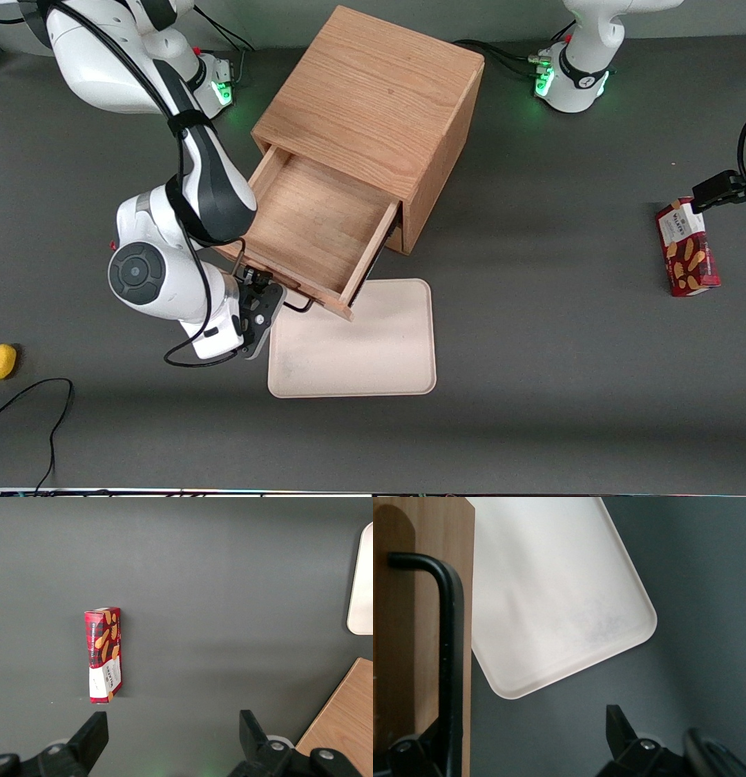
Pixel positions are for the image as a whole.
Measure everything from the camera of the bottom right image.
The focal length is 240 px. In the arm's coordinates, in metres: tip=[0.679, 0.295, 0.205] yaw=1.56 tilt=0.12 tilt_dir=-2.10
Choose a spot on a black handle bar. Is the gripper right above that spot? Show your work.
Black handle bar: at (452, 664)
Going straight down, the gripper lands at: (556, 650)
Offset right in the picture ≈ -0.027 m
Offset up in the picture ≈ 0.040 m (as if seen from straight overhead; perspective puts the point's pixel below the landing spot)
Picture right, in the arm's axes = (cos(yaw), sin(yaw)) = (cos(1.56), sin(1.56)) = (0.011, 1.000)
Picture up, in the arm's axes = (-sin(yaw), cos(yaw)) = (-1.000, 0.011)
Move = offset right × picture right + offset up × picture up = -0.027 × (0.011, 1.000) + 0.040 × (-1.000, 0.011) = (-0.040, -0.027) m
Goal = tip + move = (0.679, 0.295) + (-0.040, -0.027) = (0.639, 0.268) m
Length of the move = √((-0.040)² + (-0.027)²) = 0.048 m
Lined up (within 0.02 m)? 0.048 ≥ 0.02, so no
